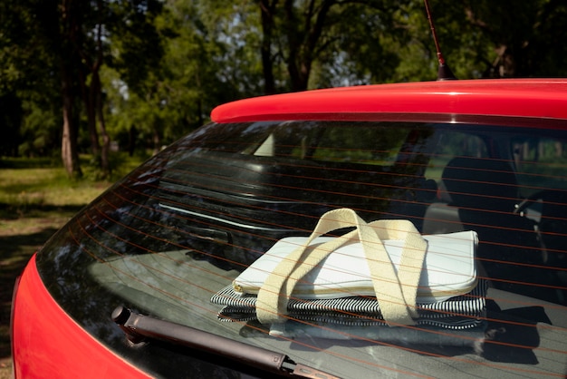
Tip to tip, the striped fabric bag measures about 37 centimeters.
